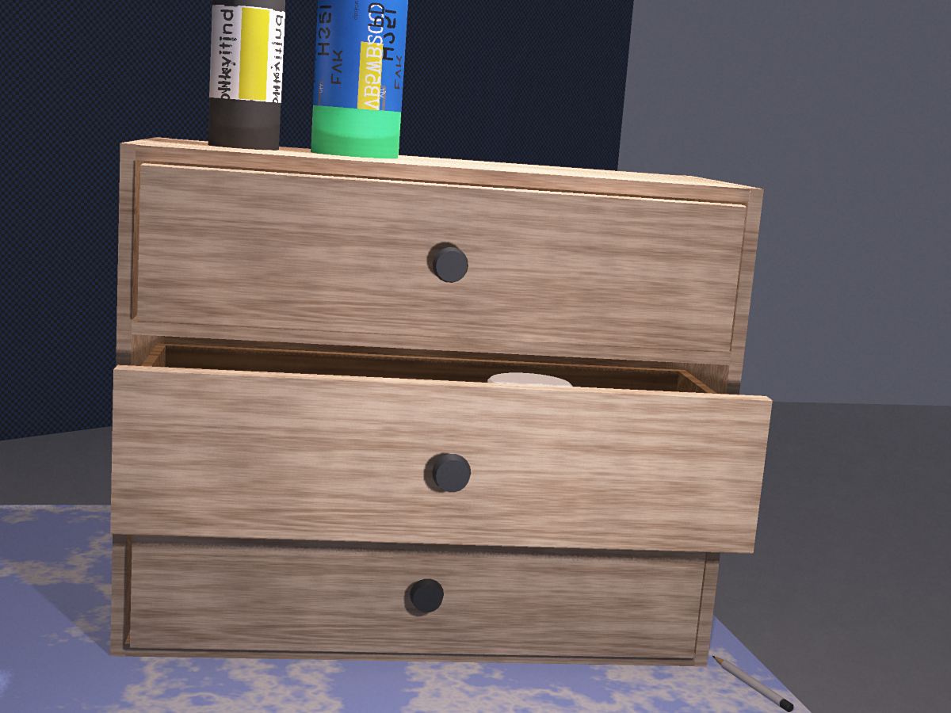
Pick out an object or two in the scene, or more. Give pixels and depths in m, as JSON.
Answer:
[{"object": "pen", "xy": [755, 684], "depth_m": 1.029}]

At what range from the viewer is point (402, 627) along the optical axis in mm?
1017

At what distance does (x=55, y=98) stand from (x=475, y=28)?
2.11 meters

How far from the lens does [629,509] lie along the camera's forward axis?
35.72 inches

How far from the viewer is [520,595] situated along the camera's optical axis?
102.4cm

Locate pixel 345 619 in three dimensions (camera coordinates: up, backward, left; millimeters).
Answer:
(-219, -1010, 108)

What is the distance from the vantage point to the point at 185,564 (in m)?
0.98

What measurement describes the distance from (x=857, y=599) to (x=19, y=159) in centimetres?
315.7

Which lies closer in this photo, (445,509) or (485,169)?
(445,509)

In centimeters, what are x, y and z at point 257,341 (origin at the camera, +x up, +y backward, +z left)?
(1.4, -116.8, 21.0)

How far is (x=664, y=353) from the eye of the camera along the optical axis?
3.312ft

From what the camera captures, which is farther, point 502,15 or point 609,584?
point 502,15

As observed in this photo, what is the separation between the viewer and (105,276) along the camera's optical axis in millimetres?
4606

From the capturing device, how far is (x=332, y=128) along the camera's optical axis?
1019 millimetres

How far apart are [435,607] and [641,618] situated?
18.5cm

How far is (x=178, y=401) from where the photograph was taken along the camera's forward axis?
0.85 m

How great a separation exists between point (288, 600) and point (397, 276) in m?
0.28

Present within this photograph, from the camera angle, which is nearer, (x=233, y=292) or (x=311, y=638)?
(x=233, y=292)
